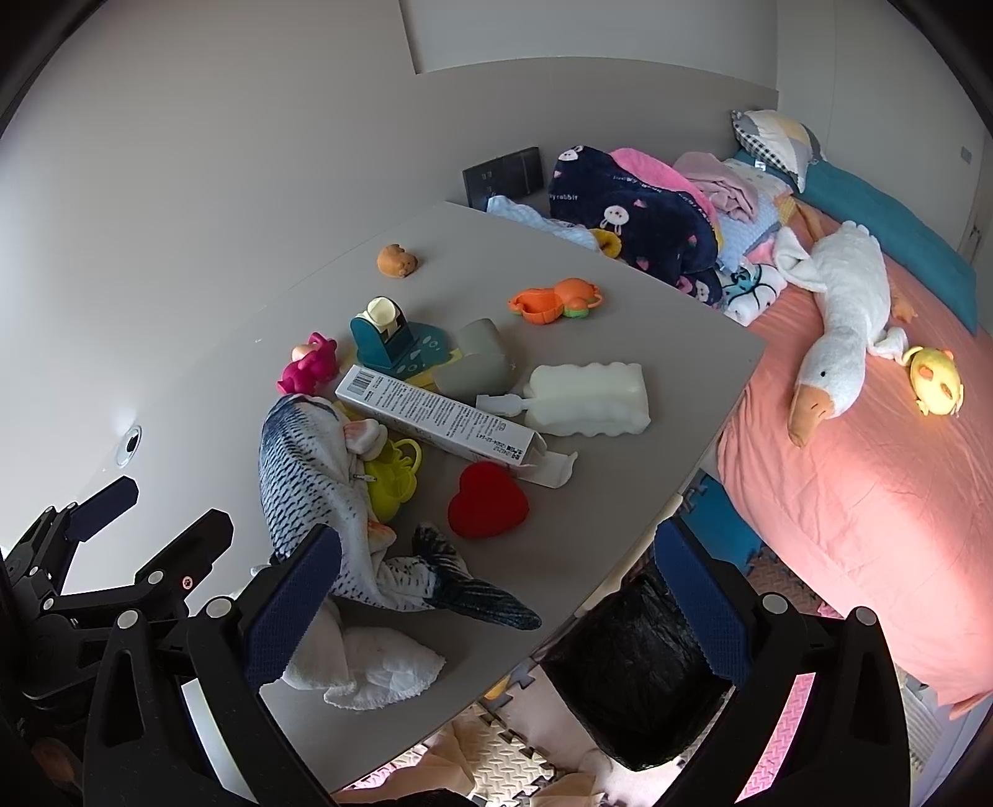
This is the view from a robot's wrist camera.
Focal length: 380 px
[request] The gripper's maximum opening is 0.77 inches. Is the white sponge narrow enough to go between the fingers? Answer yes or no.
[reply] No.
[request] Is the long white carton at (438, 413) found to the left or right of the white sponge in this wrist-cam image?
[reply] Left.
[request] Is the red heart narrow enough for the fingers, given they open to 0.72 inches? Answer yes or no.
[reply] No.
